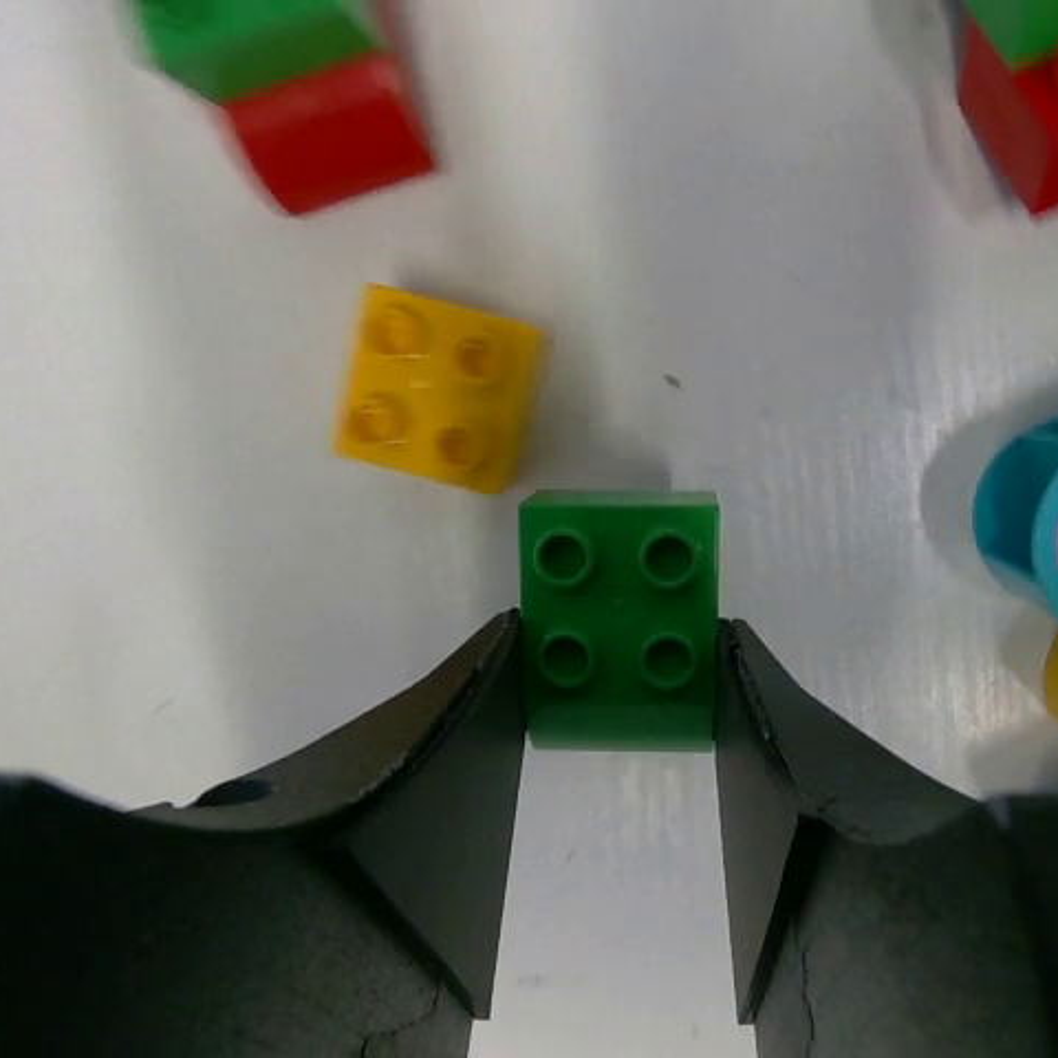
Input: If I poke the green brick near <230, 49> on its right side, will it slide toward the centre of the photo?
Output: no
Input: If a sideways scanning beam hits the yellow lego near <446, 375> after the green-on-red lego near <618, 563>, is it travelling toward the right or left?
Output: left
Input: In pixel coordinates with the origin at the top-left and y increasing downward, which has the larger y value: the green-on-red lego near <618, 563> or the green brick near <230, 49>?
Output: the green-on-red lego
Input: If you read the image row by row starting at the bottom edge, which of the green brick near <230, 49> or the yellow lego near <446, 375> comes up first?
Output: the yellow lego
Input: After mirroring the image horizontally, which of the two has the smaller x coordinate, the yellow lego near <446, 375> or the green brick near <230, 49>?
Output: the yellow lego
